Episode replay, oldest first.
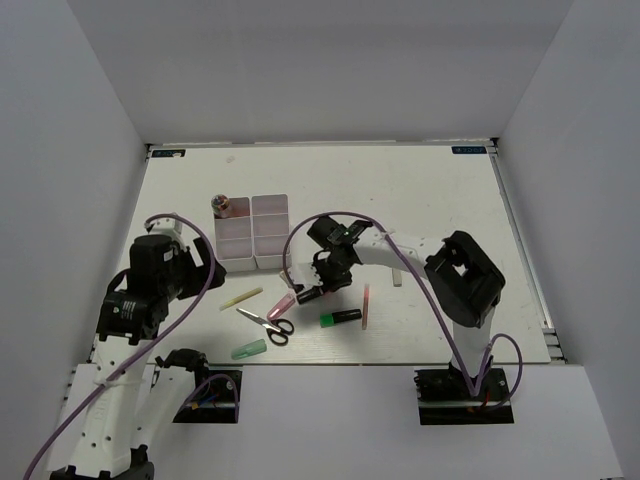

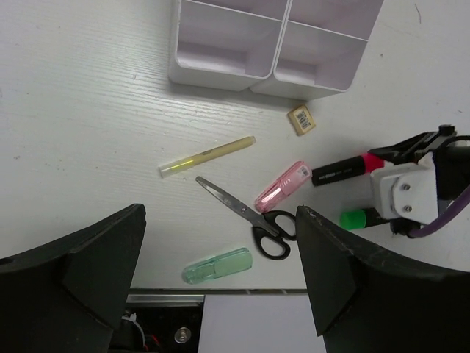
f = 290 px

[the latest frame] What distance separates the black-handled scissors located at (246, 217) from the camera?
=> 36.3cm.
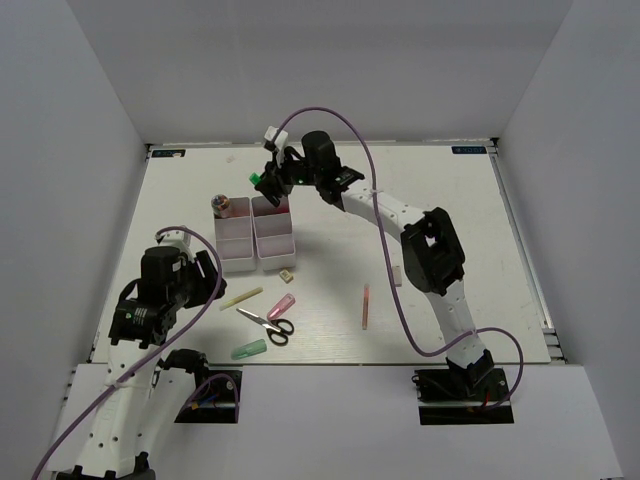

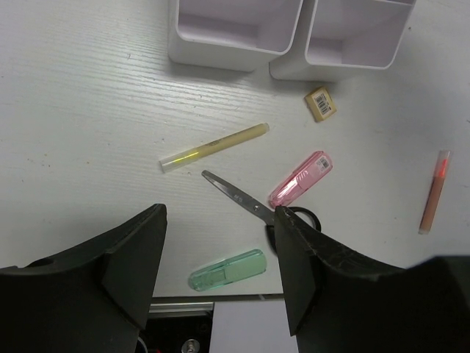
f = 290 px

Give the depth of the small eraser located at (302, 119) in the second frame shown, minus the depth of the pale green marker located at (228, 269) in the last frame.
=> 5.0cm.
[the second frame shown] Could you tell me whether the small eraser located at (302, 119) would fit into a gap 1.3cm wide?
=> No.
